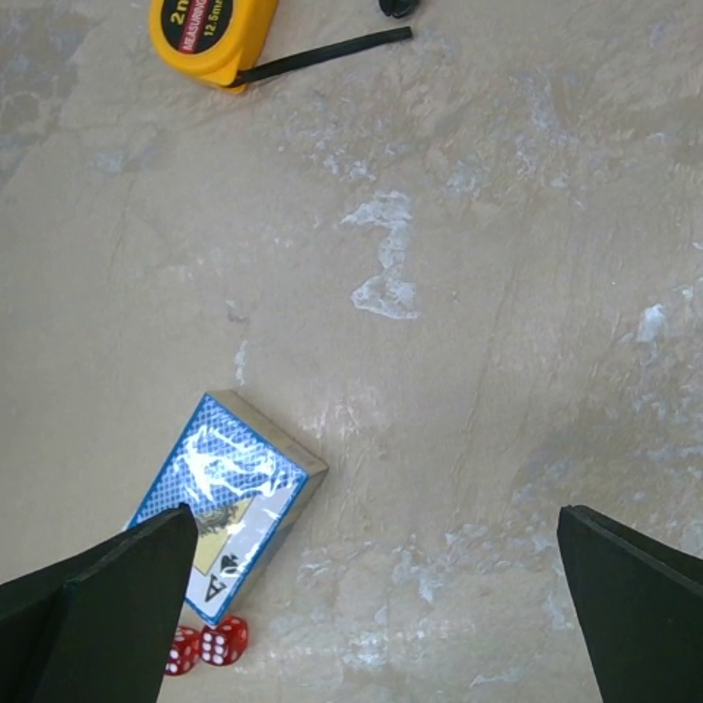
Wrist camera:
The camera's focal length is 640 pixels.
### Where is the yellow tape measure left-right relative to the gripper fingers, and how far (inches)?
Relative to the jaws, the side-to-side position of the yellow tape measure is 3.1 in left.

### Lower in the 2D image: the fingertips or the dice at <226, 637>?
The dice at <226, 637> is lower in the 2D image.

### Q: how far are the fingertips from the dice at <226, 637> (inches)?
From the end effector fingertips to the dice at <226, 637> it is 7.8 in.

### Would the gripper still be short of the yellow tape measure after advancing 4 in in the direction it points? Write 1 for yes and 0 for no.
1

